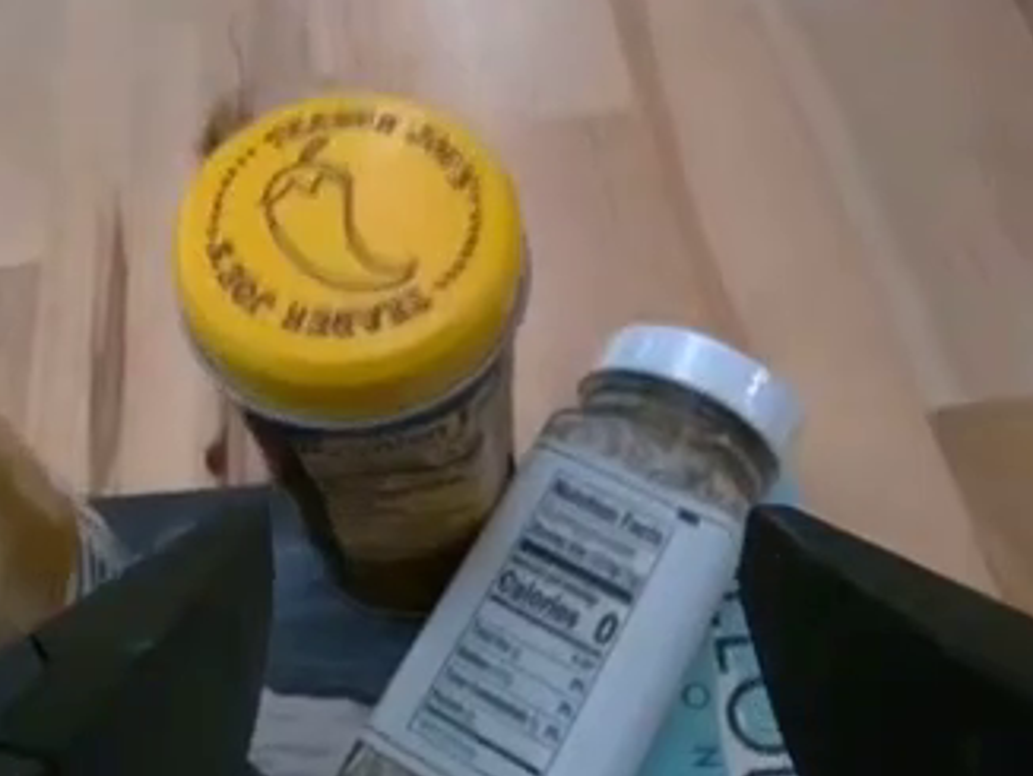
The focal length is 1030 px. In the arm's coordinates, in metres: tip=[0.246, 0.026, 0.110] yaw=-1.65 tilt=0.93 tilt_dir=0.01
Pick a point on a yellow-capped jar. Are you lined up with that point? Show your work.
Yellow-capped jar: pixel (353, 235)
Spot straight below the gripper: (530, 727)
Offset right in the picture ≈ -0.019 m
Offset up in the picture ≈ 0.049 m
Picture right, in the arm's axes = (cos(yaw), sin(yaw)) = (cos(-1.65), sin(-1.65)) = (-0.079, -0.997)
Picture up, in the arm's axes = (-sin(yaw), cos(yaw)) = (0.997, -0.079)
Move = offset right × picture right + offset up × picture up = -0.019 × (-0.079, -0.997) + 0.049 × (0.997, -0.079) = (0.050, 0.015) m
New position = tip + move = (0.246, 0.026) + (0.050, 0.015) = (0.296, 0.041) m
Length of the move = √(0.050² + 0.015²) = 0.052 m
Lined up (within 0.02 m)? 0.052 ≥ 0.02, so no
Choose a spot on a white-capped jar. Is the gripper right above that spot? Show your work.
White-capped jar: pixel (568, 616)
Spot straight below the gripper: (530, 727)
Offset right in the picture ≈ 0.008 m
Offset up in the picture ≈ 0.019 m
Picture right, in the arm's axes = (cos(yaw), sin(yaw)) = (cos(-1.65), sin(-1.65)) = (-0.079, -0.997)
Picture up, in the arm's axes = (-sin(yaw), cos(yaw)) = (0.997, -0.079)
Move = offset right × picture right + offset up × picture up = 0.008 × (-0.079, -0.997) + 0.019 × (0.997, -0.079) = (0.018, -0.009) m
New position = tip + move = (0.246, 0.026) + (0.018, -0.009) = (0.264, 0.017) m
Length of the move = √(0.018² + (-0.009)²) = 0.02012 m
Lined up (within 0.02 m)? 0.02012 ≥ 0.02, so no
